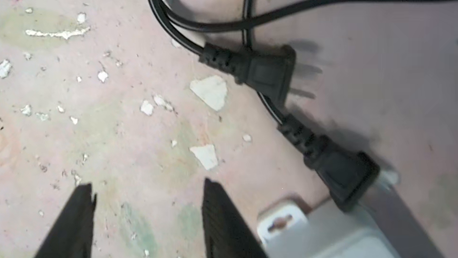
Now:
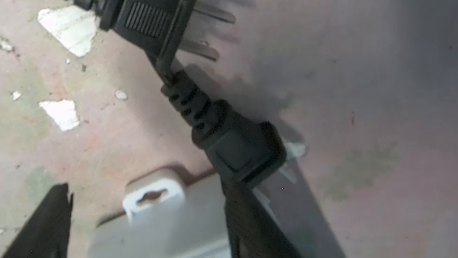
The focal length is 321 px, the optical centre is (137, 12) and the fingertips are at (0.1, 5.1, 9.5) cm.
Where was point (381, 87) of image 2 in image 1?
[444, 118]
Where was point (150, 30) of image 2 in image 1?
[269, 81]
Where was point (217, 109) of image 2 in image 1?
[321, 138]
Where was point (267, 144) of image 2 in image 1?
[364, 163]
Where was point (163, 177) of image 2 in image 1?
[286, 205]
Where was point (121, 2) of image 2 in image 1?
[249, 66]
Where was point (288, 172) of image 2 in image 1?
[391, 199]
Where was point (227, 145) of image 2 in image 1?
[333, 164]
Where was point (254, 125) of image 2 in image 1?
[352, 153]
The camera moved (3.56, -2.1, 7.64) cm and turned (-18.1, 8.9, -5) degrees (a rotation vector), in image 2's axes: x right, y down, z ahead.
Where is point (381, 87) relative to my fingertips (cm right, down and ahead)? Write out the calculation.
In image 1: (444, 118)
Lens distortion: small, but non-square pixels can throw off triangulation
Depth by eye ~ 12.2 cm
Right of the camera ~ 9.3 cm
Down from the camera ~ 2.7 cm
Offset = (right, down, depth) - fingertips = (9.3, 2.7, 12.2) - (0.1, 5.1, 9.5) = (9.2, -2.4, 2.7) cm
Between the fingers? no
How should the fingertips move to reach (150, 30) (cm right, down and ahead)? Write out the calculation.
In image 1: (269, 81)
Lens distortion: small
Without the rotation = (269, 81) rotated by (18.1, -8.9, 5) degrees = (210, -14)
Shift in x = 210 - 150 = 60 px
Pixels from centre = 210 - 137 = 73 px
Depth = (focal length * move right - pixels from centre * move ahead) / shift = (321 * 3.56 - 73 * 7.64) / 60 = (1142.76 - 557.72) / 60 = 585.04 / 60 = 9.8 cm
Right of the camera = (x - centre x) * depth / focal length = (150 - 137) * 9.8 / 321 = 0.4 cm
Down from the camera = (y - centre y) * depth / focal length = (30 - 12) * 9.8 / 321 = 0.5 cm
Offset = (right, down, depth) - fingertips = (0.4, 0.5, 9.8) - (0.1, 5.1, 9.5) = (0.3, -4.6, 0.3) cm
Between the fingers? no
